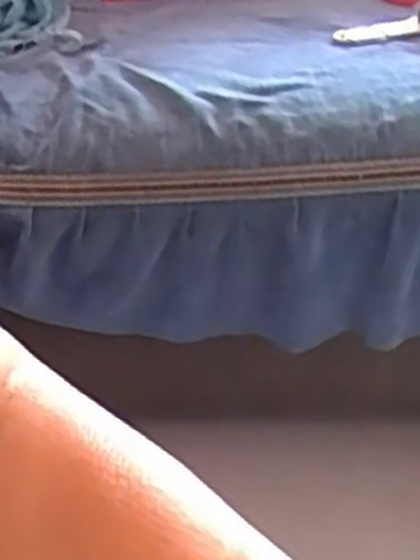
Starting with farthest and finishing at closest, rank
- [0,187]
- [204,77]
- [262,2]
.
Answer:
1. [262,2]
2. [204,77]
3. [0,187]

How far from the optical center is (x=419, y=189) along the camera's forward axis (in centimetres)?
78.7

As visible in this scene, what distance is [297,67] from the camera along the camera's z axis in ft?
2.88

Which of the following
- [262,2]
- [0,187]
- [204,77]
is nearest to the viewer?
[0,187]

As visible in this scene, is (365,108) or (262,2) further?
(262,2)

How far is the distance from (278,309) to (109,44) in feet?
1.12

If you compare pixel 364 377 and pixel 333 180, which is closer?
pixel 333 180

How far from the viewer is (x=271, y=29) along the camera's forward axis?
0.98 metres

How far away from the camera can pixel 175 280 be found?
0.85 metres

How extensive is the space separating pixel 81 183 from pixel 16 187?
0.193 feet

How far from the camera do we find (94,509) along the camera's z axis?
0.861 feet

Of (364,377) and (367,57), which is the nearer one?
(367,57)

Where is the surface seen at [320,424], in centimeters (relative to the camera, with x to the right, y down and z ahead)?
(12.9, 16.7, 106.5)

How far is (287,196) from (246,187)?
3.7cm

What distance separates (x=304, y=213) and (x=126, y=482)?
21.61 inches

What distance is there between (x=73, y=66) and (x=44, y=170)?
172mm

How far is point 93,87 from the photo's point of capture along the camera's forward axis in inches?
32.70

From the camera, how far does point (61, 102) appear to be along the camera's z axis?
0.83m

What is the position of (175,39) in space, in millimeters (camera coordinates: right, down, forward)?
(-37, -267, 952)

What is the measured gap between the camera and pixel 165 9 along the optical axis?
3.421 feet

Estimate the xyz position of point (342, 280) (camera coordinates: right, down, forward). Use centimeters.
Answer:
(12.4, 0.0, 84.1)

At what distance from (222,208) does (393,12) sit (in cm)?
38.3

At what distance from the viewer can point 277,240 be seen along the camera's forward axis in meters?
0.81
